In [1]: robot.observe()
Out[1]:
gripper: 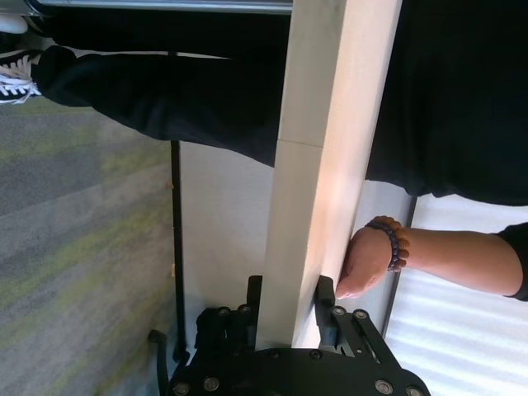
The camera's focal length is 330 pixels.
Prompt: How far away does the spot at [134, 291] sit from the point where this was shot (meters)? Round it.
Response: approximately 1.3 m

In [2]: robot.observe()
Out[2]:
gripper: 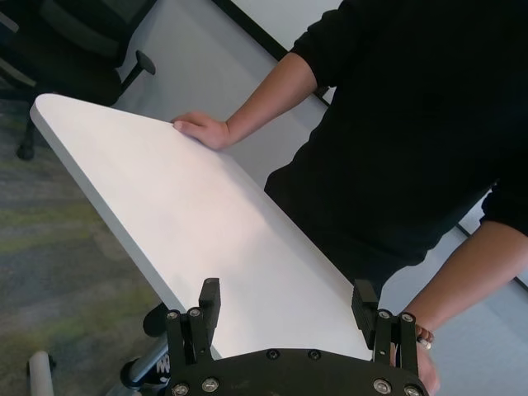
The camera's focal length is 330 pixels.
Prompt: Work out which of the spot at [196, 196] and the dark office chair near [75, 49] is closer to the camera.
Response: the spot at [196, 196]

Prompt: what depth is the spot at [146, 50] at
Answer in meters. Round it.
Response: approximately 1.7 m

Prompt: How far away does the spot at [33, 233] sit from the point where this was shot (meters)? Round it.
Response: approximately 1.2 m

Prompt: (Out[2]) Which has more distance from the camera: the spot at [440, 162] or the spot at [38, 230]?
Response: the spot at [38, 230]

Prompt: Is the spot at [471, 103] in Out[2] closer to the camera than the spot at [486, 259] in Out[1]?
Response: no

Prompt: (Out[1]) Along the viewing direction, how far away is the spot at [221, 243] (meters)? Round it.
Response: approximately 1.5 m

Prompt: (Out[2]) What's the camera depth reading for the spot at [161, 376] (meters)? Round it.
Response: approximately 1.0 m

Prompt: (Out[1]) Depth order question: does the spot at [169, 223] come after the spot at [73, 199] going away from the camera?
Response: yes

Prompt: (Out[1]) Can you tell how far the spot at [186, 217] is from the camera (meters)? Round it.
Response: approximately 1.5 m

